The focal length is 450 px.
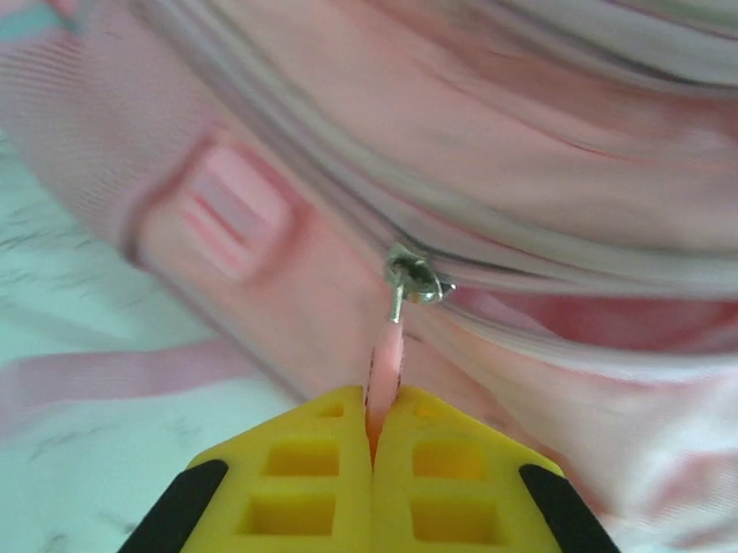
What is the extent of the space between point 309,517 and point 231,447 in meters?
0.017

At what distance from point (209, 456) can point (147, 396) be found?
0.149 m

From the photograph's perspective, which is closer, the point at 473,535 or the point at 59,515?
the point at 473,535

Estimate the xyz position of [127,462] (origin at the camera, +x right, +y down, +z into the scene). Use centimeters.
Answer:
(-9.8, 7.6, 18.2)

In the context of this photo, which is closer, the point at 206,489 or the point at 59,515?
the point at 206,489

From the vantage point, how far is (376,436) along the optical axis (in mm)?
73

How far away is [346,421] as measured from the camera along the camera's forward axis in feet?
0.250

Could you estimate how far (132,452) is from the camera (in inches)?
7.23

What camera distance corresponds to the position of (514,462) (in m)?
0.064

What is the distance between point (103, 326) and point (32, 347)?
0.027 m

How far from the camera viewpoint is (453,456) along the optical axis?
2.81 inches

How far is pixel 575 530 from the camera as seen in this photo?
0.051 m

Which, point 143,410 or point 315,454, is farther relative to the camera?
point 143,410

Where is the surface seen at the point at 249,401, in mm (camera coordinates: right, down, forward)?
(-53, 58, 204)

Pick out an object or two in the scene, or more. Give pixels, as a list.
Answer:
- silver zipper slider (413, 280)

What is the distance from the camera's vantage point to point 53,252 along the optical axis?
0.209 m

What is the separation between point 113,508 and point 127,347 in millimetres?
65

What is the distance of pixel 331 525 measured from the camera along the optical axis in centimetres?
5.5
